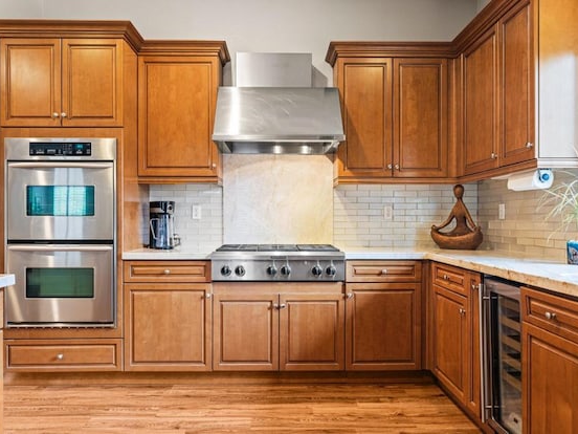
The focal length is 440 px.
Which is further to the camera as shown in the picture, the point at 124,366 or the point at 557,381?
the point at 124,366

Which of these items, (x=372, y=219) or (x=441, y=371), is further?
(x=372, y=219)

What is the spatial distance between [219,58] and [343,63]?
0.95m

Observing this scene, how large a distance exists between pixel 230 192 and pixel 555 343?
8.38 ft

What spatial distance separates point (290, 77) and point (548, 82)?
1.79 m

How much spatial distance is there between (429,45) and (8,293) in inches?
137

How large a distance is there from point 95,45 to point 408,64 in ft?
7.42

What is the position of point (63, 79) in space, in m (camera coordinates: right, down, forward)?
(-1.54, -0.94, 2.96)

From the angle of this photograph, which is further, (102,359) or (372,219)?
(372,219)

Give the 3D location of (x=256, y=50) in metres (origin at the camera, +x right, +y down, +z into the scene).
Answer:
(-0.28, -1.38, 3.63)

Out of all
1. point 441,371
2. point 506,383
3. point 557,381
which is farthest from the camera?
point 441,371

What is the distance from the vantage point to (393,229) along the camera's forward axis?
369 centimetres

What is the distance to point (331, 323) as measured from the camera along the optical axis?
3.00 meters

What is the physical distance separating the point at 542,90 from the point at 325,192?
1.76 m

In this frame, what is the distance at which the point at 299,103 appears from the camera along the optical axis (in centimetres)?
318

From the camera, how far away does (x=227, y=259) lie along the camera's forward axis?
9.70 ft

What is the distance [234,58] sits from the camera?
3.60m

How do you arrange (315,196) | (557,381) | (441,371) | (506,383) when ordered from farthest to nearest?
(315,196) → (441,371) → (506,383) → (557,381)

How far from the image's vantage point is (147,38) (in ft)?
11.8

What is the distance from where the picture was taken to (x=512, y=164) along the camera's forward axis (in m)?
2.54

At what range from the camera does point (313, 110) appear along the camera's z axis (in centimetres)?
316

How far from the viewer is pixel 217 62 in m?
3.27

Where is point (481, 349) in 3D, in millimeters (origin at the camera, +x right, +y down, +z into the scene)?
(1012, 698, 2321)
